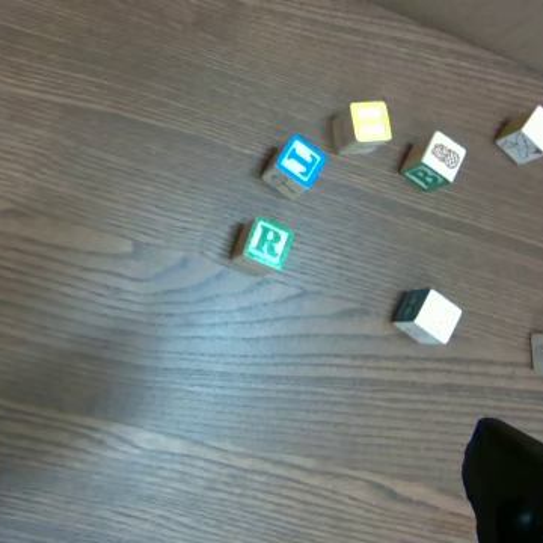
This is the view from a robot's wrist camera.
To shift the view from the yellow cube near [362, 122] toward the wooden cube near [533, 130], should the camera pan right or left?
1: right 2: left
1
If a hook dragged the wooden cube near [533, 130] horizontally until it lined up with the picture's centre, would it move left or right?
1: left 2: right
1
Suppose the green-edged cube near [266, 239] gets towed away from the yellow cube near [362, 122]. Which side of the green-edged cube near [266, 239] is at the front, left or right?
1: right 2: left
2
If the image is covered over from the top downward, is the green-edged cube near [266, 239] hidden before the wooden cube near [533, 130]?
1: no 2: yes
1
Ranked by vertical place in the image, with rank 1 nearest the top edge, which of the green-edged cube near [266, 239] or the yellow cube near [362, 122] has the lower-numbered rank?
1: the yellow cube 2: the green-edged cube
1
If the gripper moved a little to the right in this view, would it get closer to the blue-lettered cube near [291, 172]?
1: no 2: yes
2
